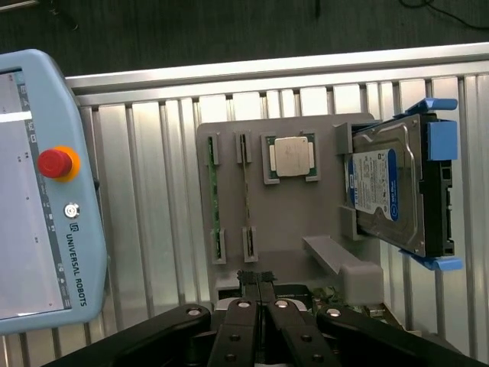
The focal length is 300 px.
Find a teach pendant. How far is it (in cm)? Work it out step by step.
Position in the image: (46, 191)
Opposite edges: (53, 60), (53, 327)
Span in the image = 327 - 60 = 267 px
True span ≈ 28.8 cm
Depth = focal length · true span / span in the image = 300 · 28.8 / 267 = 32.4 cm
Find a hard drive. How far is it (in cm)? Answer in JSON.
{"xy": [382, 191], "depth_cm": 26.1}
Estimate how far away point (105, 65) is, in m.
1.188
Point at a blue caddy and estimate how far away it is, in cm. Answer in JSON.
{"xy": [442, 141], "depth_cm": 20.1}
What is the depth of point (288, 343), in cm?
8.2
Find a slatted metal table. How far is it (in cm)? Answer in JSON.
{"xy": [145, 191], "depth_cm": 35.9}
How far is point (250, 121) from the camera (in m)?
0.351
